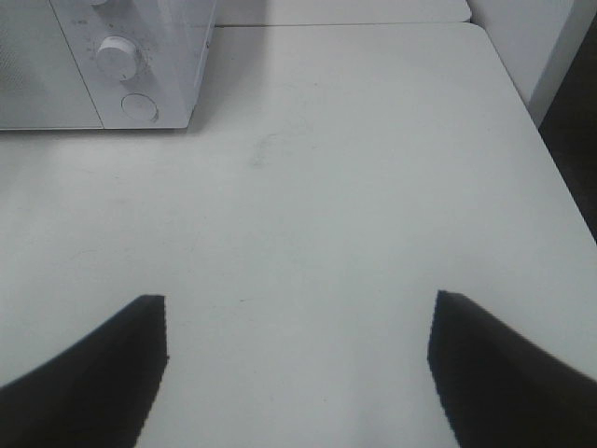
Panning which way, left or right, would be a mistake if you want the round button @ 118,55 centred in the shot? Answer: right
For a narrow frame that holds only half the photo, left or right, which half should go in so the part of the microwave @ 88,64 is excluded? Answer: right
